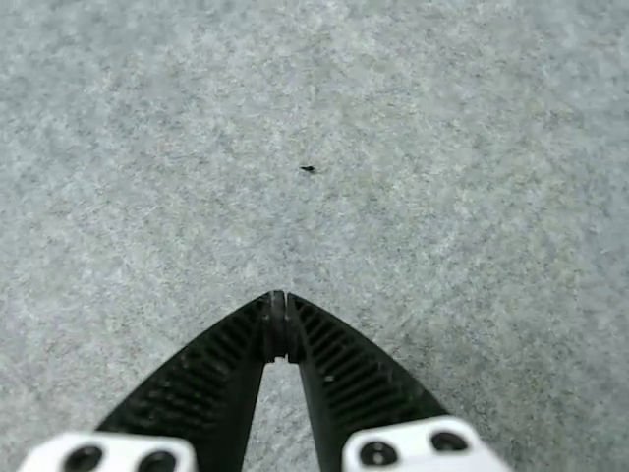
Question: depth from camera for the spot at (439, 368)
I need it in cm. Return JSON.
Answer: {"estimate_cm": 20.0}

Question: dist the spot at (53, 88) to the spot at (168, 159)? I need it in cm. Return JSON.
Answer: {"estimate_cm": 7.7}

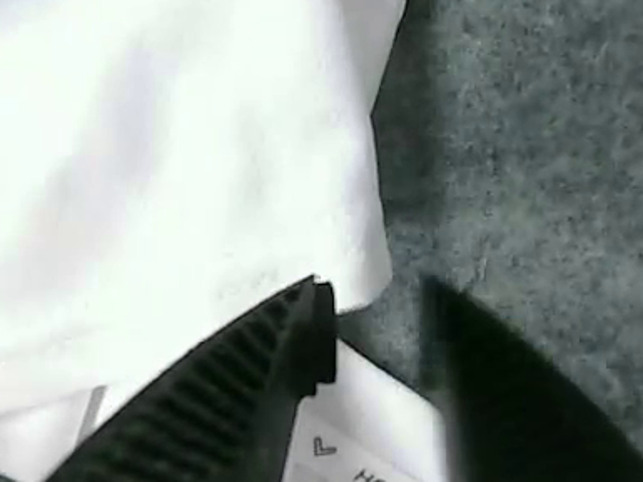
Question: depth from camera for the spot at (587, 55)
I need it in cm. Return JSON.
Answer: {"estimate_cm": 13.5}

Question: dist the spot at (321, 307) to the spot at (490, 125)? I need it in cm. Return JSON.
Answer: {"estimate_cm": 5.0}

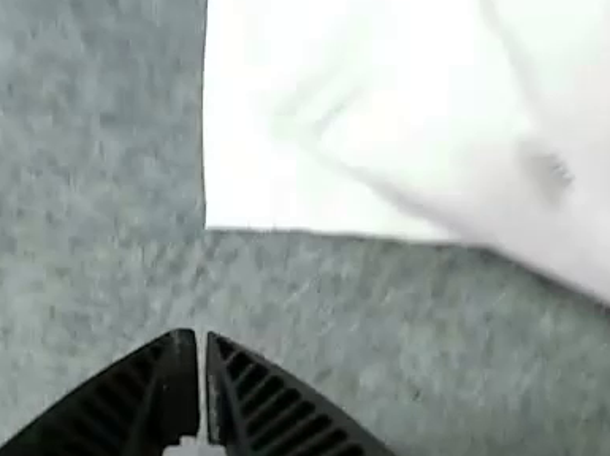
Question: depth from camera for the spot at (252, 84)
I need it in cm. Return JSON.
Answer: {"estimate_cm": 19.0}

Question: dist the spot at (3, 72) to the spot at (127, 65)? I need it in cm. Return JSON.
Answer: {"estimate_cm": 3.3}

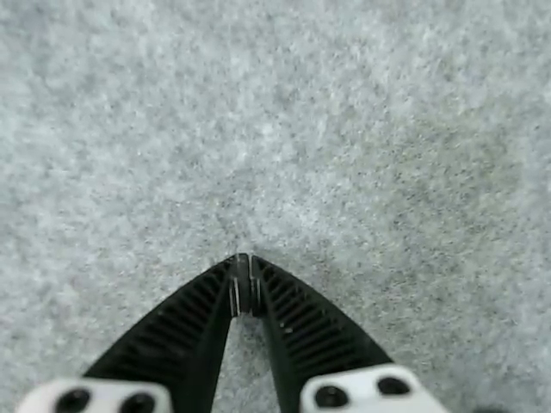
Question: depth from camera for the spot at (129, 143)
I need it in cm. Return JSON.
Answer: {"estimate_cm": 12.1}

Question: dist the spot at (500, 167) to the spot at (192, 102)? I need it in cm. Return JSON.
Answer: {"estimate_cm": 10.3}

